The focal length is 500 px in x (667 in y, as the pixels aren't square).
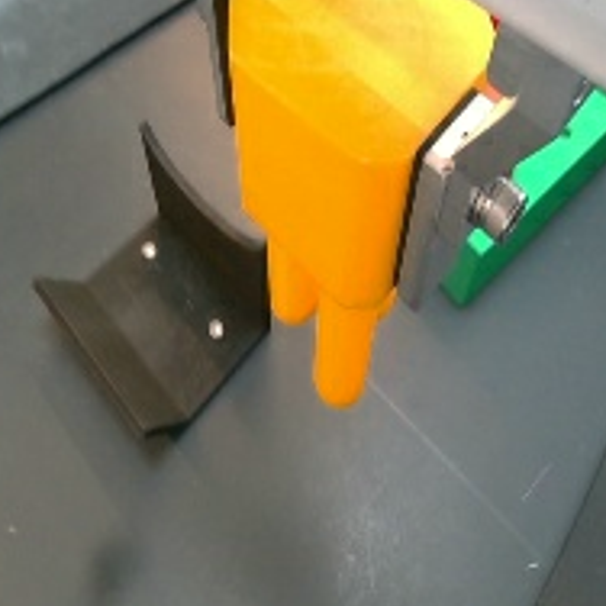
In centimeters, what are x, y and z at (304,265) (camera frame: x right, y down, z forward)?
(0.0, -0.8, 14.4)

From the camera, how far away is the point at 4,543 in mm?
297

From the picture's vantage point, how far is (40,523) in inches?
11.89

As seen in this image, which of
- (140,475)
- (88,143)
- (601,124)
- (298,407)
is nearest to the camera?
(140,475)

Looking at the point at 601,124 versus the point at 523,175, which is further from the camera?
the point at 601,124

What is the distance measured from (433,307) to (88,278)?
0.26 meters

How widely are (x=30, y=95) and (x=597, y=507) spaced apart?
508 millimetres

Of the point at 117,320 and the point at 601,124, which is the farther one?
the point at 601,124

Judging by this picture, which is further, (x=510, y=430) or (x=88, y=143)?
(x=88, y=143)

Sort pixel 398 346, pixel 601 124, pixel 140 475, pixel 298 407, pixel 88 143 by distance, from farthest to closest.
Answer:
pixel 88 143
pixel 601 124
pixel 398 346
pixel 298 407
pixel 140 475

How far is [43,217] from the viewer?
0.40 meters

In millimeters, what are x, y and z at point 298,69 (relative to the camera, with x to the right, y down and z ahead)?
(-1, -42, 119)

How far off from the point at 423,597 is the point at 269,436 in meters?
0.12

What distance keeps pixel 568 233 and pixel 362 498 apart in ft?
0.80

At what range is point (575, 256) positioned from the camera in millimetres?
399

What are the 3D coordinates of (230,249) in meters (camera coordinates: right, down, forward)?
(-0.047, -0.026, 0.328)

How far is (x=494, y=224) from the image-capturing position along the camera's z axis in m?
0.11

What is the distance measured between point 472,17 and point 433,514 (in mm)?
242

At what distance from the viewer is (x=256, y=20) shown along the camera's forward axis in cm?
12.6

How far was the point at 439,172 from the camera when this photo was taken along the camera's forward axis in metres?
0.10

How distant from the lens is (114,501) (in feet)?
1.01

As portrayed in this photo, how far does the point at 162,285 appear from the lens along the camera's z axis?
36.8cm

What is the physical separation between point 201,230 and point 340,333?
0.706 feet
